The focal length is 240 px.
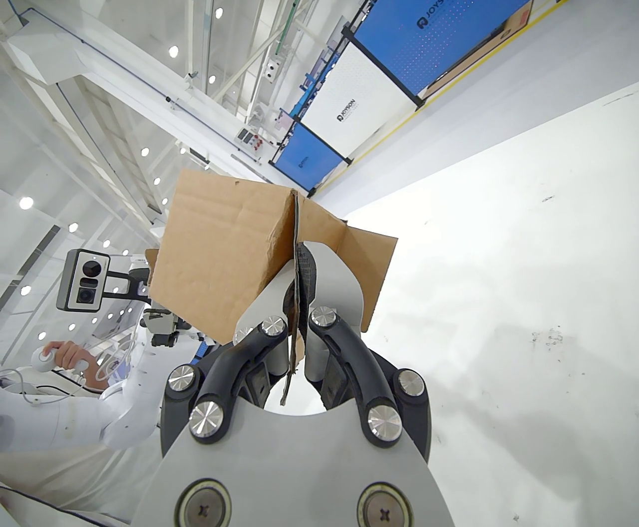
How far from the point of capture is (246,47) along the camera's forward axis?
14.831 ft

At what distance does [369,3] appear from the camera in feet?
7.031

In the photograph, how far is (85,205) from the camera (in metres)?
4.391

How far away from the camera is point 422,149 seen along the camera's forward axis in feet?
6.718

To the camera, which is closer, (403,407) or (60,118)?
(403,407)

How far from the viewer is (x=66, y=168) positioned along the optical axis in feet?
12.117

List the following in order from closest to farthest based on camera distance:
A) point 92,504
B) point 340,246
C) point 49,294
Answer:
point 340,246 < point 92,504 < point 49,294

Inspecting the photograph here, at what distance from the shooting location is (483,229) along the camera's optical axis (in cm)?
31.2

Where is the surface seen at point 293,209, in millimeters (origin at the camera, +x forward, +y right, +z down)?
(121, -6, -26)

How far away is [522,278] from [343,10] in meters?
5.216

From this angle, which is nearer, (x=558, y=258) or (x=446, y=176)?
(x=558, y=258)

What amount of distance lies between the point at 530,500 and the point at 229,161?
4.524m

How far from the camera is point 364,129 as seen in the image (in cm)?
318.1

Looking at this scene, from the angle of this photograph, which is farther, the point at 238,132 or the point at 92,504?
the point at 238,132

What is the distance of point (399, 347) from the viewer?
0.333m

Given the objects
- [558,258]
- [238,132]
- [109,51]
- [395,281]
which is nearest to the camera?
[558,258]

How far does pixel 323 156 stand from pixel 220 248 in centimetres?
408.7

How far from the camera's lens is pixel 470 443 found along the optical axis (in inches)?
8.04

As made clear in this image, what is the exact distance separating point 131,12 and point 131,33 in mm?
269

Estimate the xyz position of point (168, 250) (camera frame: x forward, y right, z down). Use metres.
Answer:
(0.142, -0.079, -0.007)

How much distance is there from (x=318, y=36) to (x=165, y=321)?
5440 millimetres

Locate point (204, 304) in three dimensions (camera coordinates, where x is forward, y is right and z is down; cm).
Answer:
(12.8, -5.2, 2.2)

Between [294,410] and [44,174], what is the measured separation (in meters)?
5.119
